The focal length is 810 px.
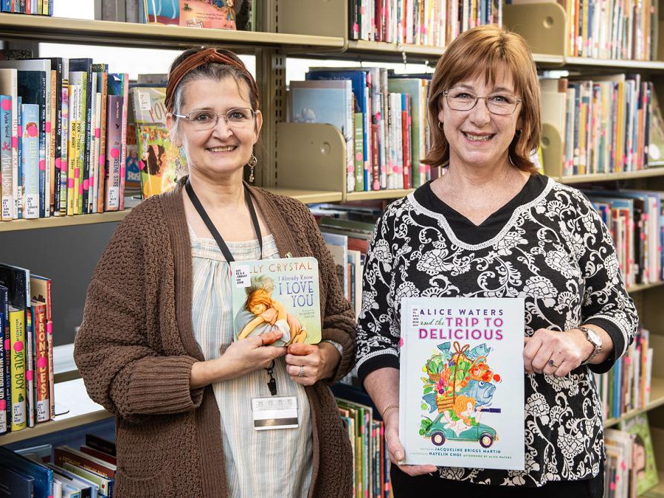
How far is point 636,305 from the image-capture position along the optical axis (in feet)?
13.0

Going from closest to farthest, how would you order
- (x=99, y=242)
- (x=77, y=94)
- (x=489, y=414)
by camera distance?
(x=489, y=414), (x=77, y=94), (x=99, y=242)

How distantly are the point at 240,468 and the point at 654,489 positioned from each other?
9.12 feet

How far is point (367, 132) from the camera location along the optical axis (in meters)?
2.45

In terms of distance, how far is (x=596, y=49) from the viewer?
3.30 m

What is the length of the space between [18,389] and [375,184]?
47.1 inches

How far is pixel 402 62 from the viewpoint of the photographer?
3131mm

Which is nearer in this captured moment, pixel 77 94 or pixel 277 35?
pixel 77 94

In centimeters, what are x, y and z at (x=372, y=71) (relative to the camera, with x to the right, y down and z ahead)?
(12, -54, 246)

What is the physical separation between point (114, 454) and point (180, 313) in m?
0.66

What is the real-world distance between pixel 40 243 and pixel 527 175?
1.53 m

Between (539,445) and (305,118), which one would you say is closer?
(539,445)

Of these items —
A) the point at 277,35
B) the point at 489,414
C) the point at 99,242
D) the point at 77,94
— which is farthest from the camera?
the point at 99,242

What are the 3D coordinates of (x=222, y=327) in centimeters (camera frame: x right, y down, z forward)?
(-23, 16, 170)

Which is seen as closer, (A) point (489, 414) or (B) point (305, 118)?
(A) point (489, 414)

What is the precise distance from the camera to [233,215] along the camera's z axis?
5.88 ft

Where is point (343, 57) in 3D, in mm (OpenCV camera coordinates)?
(40, -674, 2865)

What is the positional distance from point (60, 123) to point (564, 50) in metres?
1.97

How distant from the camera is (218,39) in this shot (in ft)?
6.58

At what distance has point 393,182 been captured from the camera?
8.39ft

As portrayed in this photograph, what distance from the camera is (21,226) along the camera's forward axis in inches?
69.4

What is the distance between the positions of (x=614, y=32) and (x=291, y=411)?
243cm

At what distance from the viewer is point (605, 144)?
3341 mm
